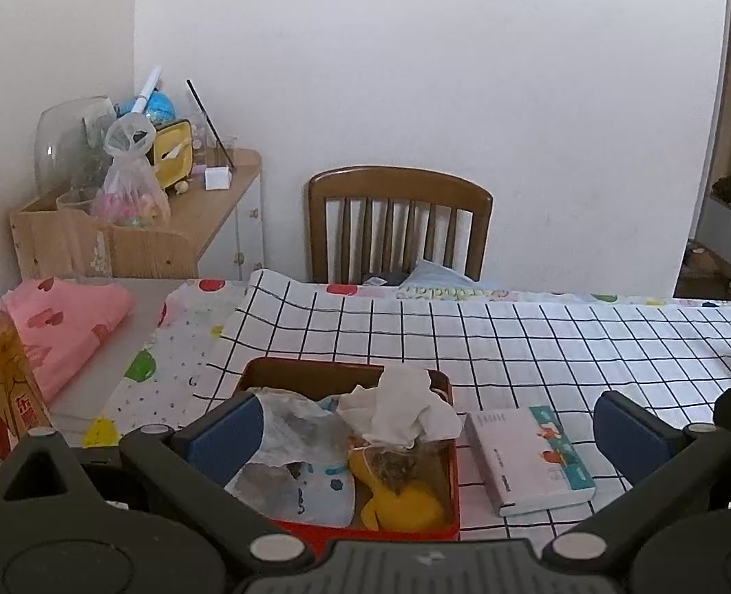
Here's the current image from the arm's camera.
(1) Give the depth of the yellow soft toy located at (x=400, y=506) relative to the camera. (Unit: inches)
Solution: about 13.4in
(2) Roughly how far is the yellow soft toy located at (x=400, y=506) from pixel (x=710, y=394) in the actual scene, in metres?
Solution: about 0.411m
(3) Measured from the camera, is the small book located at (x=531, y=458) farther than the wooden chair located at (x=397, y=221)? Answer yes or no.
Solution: no
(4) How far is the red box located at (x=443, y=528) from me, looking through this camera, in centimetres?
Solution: about 31.9cm
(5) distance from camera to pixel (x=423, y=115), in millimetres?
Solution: about 1241mm
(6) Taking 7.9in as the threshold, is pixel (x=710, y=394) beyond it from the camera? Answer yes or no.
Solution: yes
